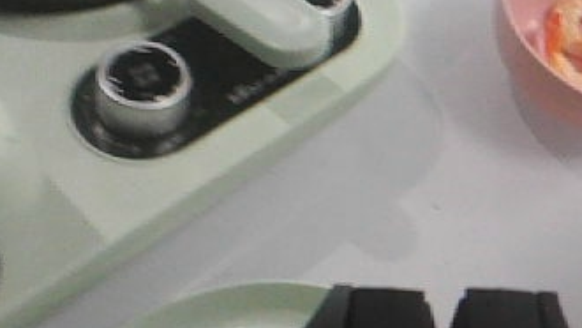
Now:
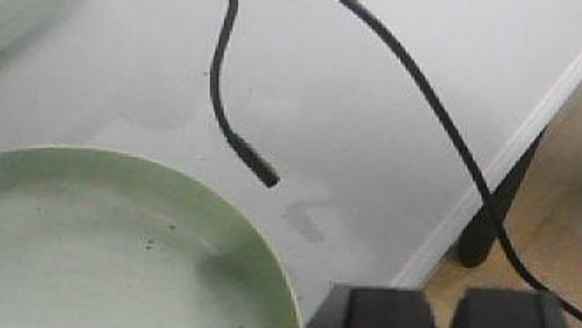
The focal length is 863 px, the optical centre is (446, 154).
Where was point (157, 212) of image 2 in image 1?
out of view
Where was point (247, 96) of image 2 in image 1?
[470, 236]
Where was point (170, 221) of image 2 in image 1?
out of view
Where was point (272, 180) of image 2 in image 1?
out of view
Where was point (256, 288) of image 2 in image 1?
out of view
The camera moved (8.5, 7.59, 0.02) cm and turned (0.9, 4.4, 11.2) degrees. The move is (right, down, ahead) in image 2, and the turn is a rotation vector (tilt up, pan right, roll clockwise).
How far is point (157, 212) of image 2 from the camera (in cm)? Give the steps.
Same point in image 1: out of view, so can't triangulate
Depth ≈ 36.6 cm
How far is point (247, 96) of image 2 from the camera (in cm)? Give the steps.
Same point in image 1: (470, 236)
Lens distortion: small
Corrected for the turn = (470, 236) rotated by (-0.9, -4.4, -11.2) degrees = (421, 250)
Disparity in x = 421 − 247 = 174 px
Pixels from centre = 421 − 446 = -25 px
Depth = (focal length × move right − pixels from centre × move ahead) / disparity = (863 × 8.5 − (-25) × 0.02) / 174 = (7335.5 − (-0.5)) / 174 = 7336 / 174 = 42.2 cm
